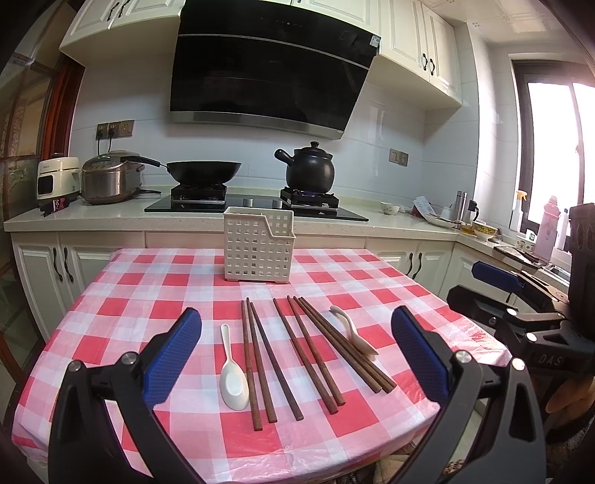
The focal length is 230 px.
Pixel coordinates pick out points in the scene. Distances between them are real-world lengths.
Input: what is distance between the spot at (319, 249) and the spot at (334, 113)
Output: 75.0 centimetres.
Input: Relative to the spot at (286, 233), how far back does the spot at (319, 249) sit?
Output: 21.5 centimetres.
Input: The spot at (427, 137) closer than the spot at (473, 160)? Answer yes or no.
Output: No.
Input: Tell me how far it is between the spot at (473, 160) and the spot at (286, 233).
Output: 128.8 centimetres.
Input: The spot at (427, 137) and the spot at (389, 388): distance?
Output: 171.5 centimetres.
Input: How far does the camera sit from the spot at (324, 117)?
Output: 103.6 centimetres.
